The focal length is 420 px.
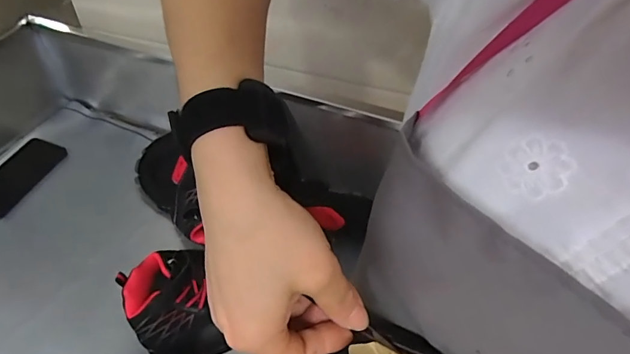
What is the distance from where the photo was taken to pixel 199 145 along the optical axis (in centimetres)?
19.7

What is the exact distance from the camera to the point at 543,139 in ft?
0.58

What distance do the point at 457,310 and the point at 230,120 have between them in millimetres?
134

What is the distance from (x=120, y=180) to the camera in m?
0.70

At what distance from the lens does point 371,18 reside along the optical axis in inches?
20.44

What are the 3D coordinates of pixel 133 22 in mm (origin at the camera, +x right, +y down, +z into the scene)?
(-295, -251, 658)

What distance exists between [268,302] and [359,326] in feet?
0.20

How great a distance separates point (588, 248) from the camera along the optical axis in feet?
0.55

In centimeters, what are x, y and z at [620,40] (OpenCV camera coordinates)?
(10.9, -4.9, 16.1)

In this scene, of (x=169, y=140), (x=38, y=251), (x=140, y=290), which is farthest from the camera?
(x=169, y=140)

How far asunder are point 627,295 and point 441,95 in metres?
0.12

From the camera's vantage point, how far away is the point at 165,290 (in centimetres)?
50.4

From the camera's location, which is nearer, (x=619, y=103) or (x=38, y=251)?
(x=619, y=103)

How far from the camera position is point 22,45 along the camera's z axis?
2.366 feet

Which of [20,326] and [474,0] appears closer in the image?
[474,0]

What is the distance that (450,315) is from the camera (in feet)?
0.64

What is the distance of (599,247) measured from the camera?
0.16m

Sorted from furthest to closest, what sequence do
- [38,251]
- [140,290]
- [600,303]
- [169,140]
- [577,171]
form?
[169,140], [38,251], [140,290], [577,171], [600,303]

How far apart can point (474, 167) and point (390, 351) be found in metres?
0.11

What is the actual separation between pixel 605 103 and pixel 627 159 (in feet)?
0.07

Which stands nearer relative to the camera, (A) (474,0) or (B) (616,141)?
(B) (616,141)

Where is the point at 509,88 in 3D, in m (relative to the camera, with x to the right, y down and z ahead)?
(0.084, -0.039, 0.191)

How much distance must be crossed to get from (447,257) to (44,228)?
0.65m
